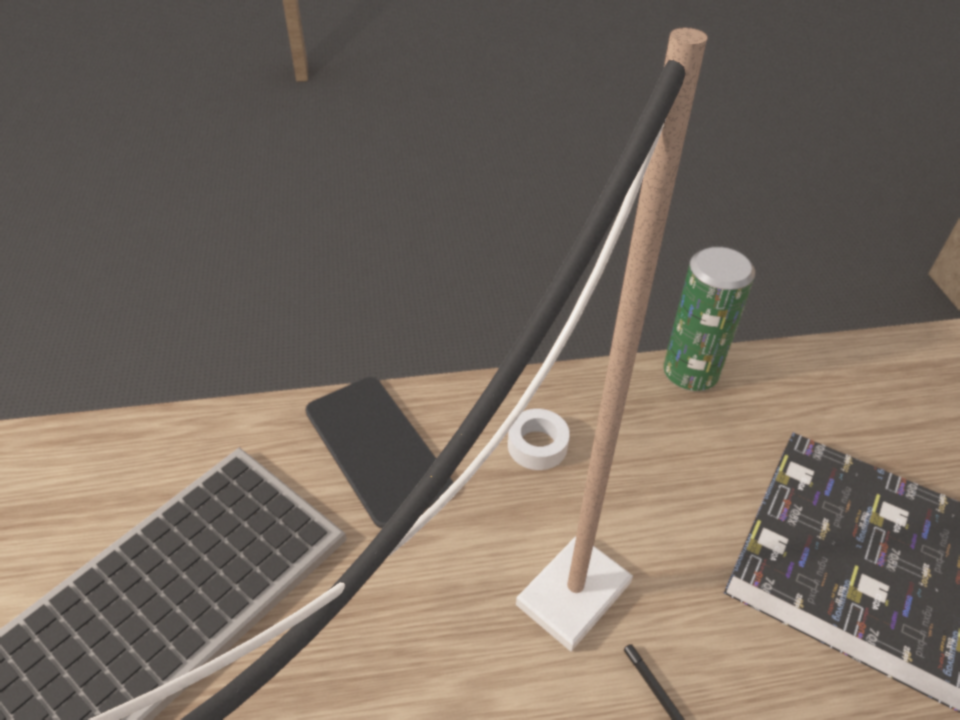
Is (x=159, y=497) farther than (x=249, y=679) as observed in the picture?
Yes

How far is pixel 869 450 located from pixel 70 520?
675 millimetres

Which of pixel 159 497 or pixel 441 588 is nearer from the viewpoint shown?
pixel 441 588

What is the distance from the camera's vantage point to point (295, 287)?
183.9 centimetres

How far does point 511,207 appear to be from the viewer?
6.790 ft

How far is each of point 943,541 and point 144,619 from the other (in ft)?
1.942

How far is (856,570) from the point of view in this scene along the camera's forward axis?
22.44 inches

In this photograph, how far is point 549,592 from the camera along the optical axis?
57.0 cm

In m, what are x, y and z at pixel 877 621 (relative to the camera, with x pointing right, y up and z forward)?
(0.278, -0.183, 0.543)

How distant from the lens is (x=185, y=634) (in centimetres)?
54.3

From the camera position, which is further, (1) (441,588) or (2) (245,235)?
(2) (245,235)

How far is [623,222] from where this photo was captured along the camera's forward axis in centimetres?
31.3

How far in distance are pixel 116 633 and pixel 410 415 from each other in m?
0.286

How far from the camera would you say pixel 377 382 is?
72.0cm

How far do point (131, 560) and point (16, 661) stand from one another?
94 mm

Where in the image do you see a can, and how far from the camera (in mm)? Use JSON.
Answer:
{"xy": [707, 317], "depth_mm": 656}

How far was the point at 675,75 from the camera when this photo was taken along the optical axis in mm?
281

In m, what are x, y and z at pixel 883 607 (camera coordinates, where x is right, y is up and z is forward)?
(0.285, -0.175, 0.550)
